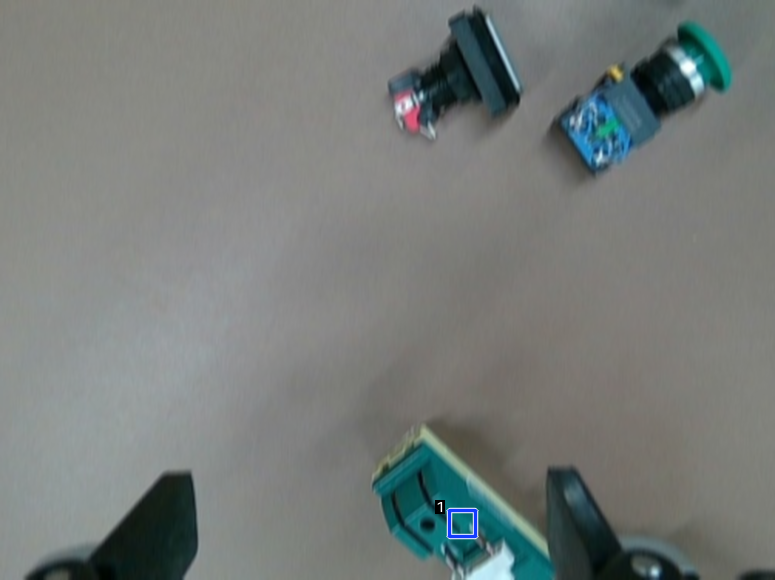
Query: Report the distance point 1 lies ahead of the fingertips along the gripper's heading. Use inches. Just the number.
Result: 6.3
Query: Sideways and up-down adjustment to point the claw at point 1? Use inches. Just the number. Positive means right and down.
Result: 1.6, 4.2
